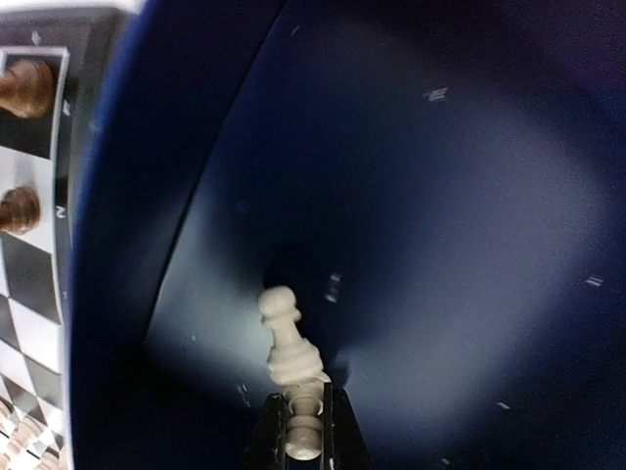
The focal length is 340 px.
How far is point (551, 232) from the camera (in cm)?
8.9
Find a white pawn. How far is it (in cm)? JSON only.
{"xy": [294, 361], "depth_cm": 9.3}
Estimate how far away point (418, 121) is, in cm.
8.2
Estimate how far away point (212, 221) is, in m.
0.096
